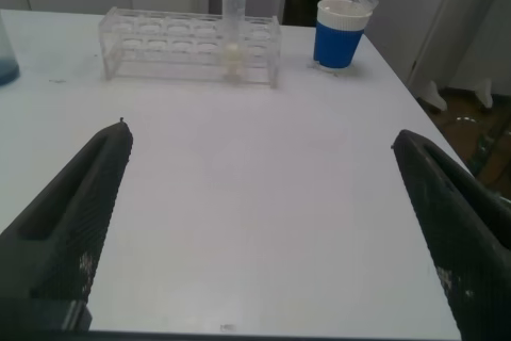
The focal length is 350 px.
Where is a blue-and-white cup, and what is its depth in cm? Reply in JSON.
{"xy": [344, 16], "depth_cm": 47.2}
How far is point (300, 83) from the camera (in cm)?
49.9
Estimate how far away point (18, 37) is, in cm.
56.3
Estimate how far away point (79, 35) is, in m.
0.58
